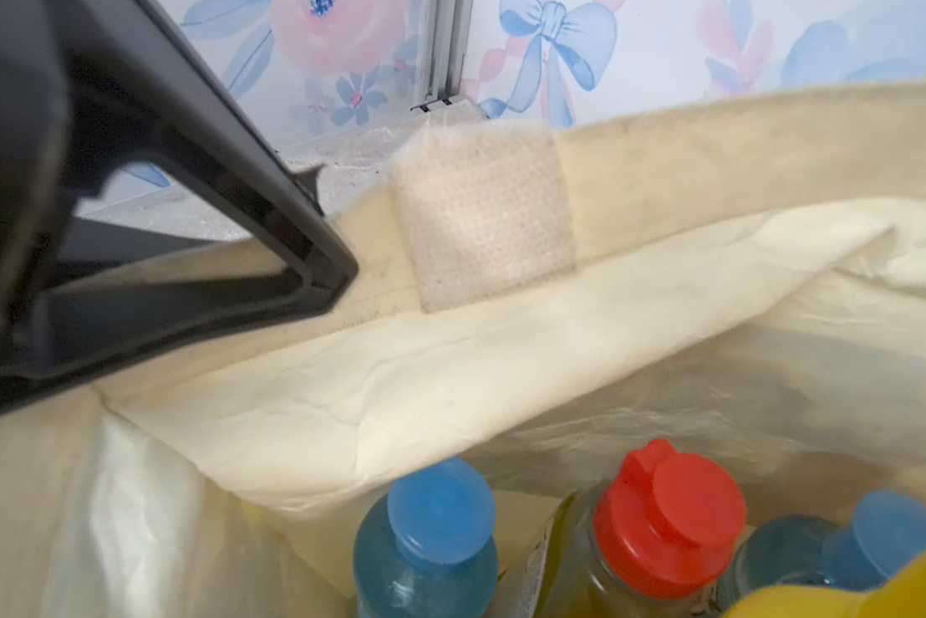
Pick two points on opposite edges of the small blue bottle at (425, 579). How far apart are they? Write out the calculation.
Actual size ≈ 4.7 cm
Opposite edges: (355, 578), (497, 581)
Size in the image = √((497 − 355)² + (581 − 578)²) = 142 px
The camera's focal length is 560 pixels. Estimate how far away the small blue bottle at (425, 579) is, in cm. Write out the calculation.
Depth = focal length × actual size ÷ size in the image = 560 × 4.7 ÷ 142 = 18.5 cm
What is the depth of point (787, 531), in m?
0.20
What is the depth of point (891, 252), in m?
0.13
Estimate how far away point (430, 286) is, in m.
0.14
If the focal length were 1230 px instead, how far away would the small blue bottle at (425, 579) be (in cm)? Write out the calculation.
Depth = focal length × actual size ÷ size in the image = 1230 × 4.7 ÷ 142 = 40.7 cm
